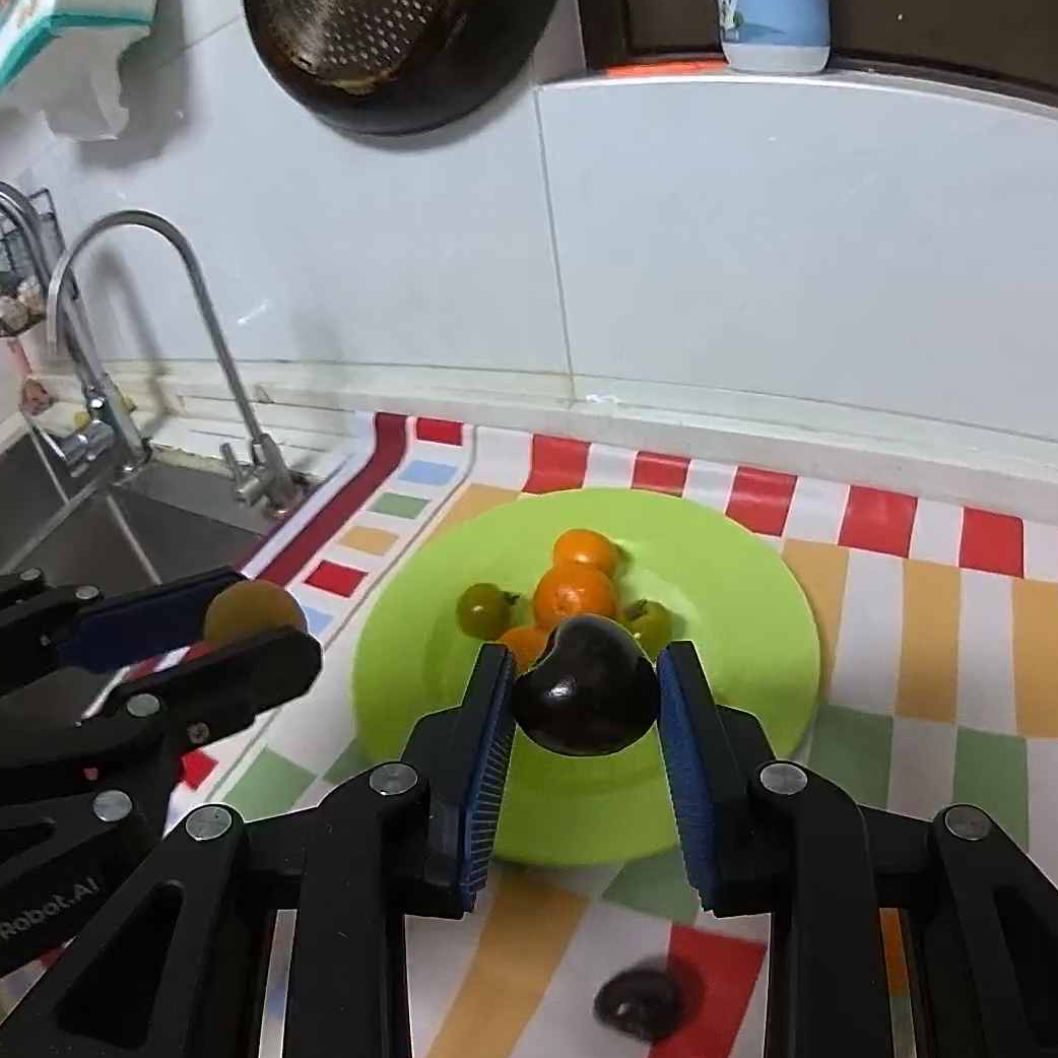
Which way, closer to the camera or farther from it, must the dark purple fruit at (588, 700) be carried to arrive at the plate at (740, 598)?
Farther

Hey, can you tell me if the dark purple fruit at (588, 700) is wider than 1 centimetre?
Yes

